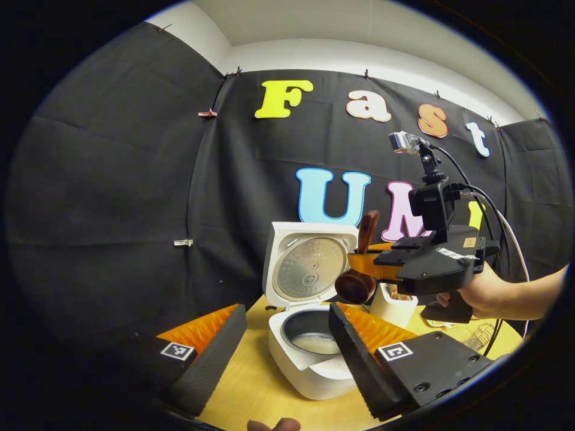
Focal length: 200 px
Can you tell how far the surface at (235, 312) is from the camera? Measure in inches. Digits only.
4.8
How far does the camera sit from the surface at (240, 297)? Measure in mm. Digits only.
879
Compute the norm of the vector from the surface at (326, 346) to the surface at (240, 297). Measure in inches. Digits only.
23.8
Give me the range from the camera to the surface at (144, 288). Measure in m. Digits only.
0.572
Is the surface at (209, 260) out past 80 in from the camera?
No
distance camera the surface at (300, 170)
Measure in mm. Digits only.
821
